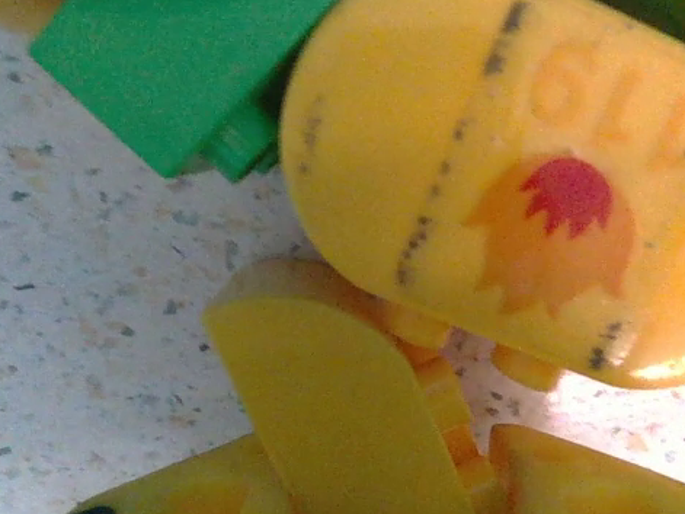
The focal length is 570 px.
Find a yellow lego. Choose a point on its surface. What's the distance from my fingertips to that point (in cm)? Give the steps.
Where the fingertips would meet: at (410, 455), depth ≈ 9.3 cm
Yellow lego: at (514, 160), depth ≈ 6.1 cm
Forward = object depth - fingertip depth = 6.1 - 9.3 = -3.2 cm
Right of the fingertips ≈ 1.1 cm
Down from the fingertips ≈ -4.3 cm
Distance = √(forward² + right² + down²) = √((-3.2)² + 1.1² + (-4.3)²) = 5.5 cm
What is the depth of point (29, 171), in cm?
9.0
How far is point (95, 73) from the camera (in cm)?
5.8
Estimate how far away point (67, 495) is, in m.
0.100
